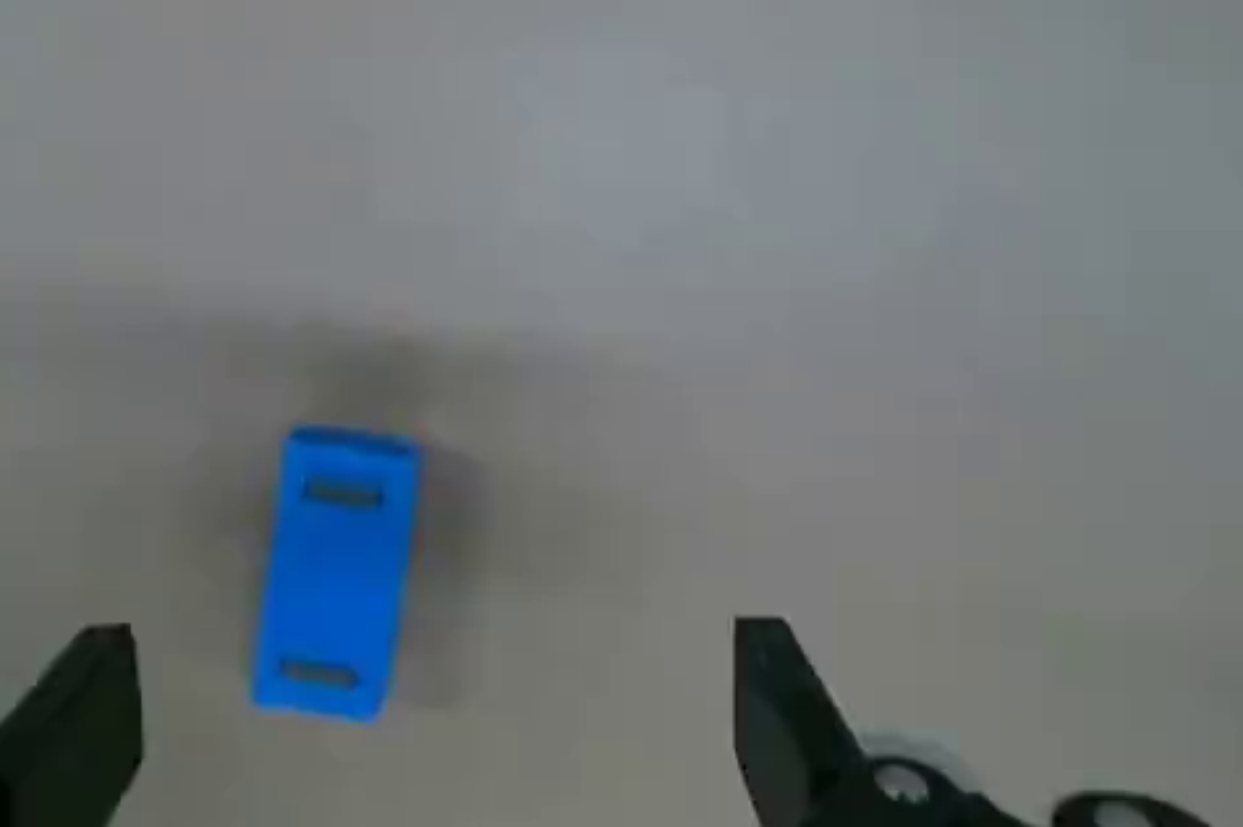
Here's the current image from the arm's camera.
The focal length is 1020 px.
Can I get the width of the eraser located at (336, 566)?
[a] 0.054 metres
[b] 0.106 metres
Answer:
a
